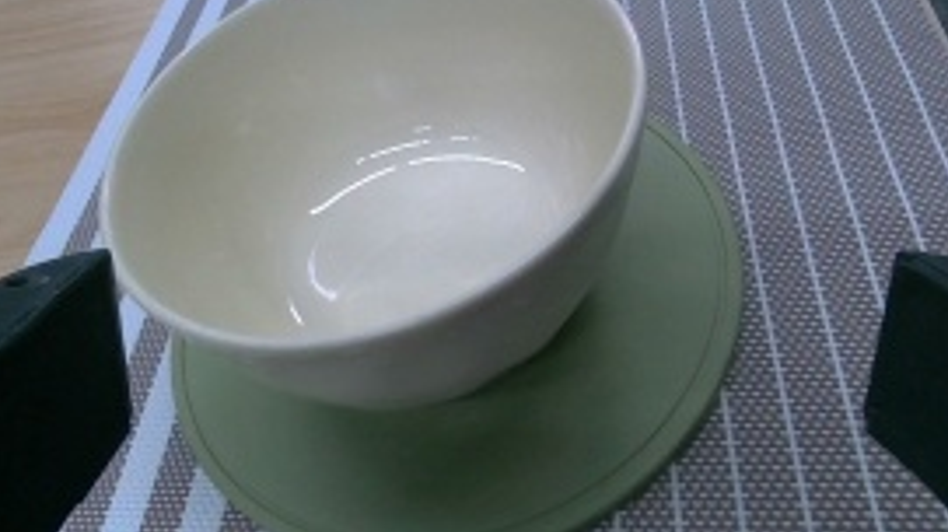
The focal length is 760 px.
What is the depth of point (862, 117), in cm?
21.6
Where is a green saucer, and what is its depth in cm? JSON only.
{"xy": [435, 488], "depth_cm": 17.5}
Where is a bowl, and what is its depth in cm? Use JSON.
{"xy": [369, 173], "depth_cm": 22.4}
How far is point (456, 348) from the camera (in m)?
0.136
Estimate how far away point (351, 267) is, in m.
0.212
